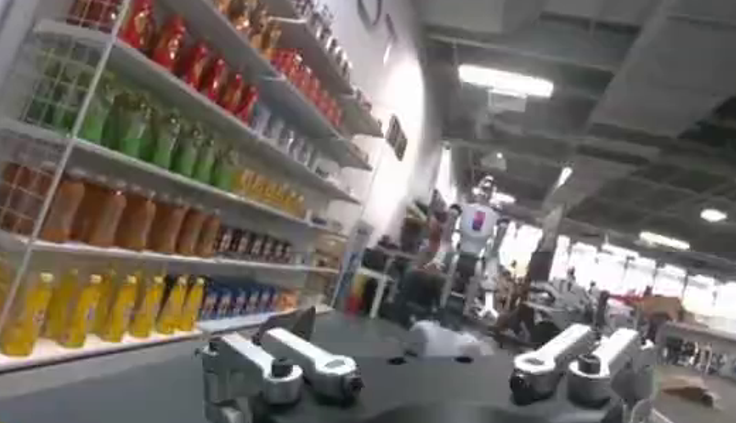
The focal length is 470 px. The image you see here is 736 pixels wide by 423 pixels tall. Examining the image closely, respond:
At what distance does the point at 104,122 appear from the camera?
1.40m

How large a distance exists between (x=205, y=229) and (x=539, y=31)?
4.21 meters

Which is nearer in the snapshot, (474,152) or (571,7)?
(571,7)

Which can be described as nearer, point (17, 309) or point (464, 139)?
point (17, 309)

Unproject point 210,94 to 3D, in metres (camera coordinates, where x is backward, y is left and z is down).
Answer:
(-1.720, 0.565, -0.423)

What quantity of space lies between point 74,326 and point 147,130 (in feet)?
2.08

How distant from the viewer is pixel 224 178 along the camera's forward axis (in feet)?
6.48

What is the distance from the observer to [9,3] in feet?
4.17

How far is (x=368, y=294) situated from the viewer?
17.248ft

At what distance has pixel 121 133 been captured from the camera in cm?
144.4

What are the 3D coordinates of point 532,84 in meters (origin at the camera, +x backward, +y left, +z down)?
(-5.052, -1.830, -1.412)

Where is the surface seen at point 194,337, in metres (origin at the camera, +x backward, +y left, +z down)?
(-2.078, 0.744, 0.541)

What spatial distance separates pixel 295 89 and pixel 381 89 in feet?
7.38

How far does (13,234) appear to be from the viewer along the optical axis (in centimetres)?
128.6

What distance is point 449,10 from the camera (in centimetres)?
459.1

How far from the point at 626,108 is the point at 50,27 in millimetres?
5047

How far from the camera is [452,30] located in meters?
5.18

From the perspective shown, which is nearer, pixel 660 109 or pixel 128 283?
pixel 128 283

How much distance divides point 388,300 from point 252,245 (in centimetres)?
301.6

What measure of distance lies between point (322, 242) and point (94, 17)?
9.370ft

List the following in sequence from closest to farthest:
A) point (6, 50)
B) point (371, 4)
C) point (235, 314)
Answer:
point (6, 50)
point (235, 314)
point (371, 4)

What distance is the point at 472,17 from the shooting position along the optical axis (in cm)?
453.7

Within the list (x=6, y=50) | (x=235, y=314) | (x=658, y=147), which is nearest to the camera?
(x=6, y=50)
